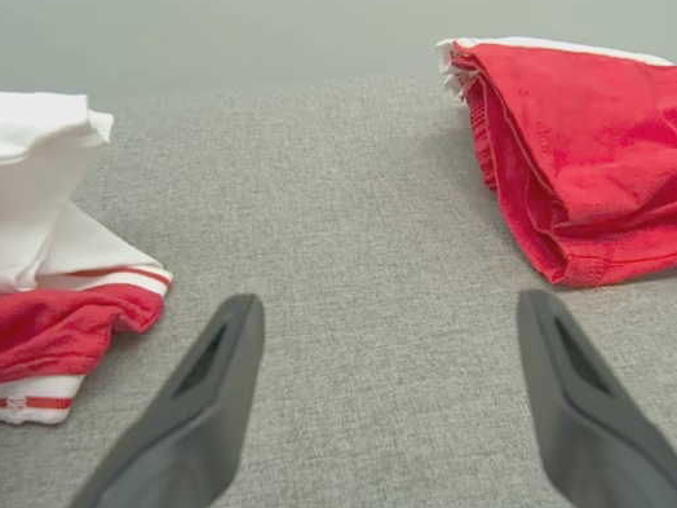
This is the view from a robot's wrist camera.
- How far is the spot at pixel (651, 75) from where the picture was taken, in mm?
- About 343 mm.
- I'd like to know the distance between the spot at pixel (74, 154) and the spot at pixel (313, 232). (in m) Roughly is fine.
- About 0.10 m.
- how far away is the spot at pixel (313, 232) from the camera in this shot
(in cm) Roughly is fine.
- About 28 cm.
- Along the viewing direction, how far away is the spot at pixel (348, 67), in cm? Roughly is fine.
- About 74 cm.
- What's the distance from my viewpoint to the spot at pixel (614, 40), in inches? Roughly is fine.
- About 30 in.
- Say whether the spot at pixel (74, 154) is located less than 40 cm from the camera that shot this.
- Yes.
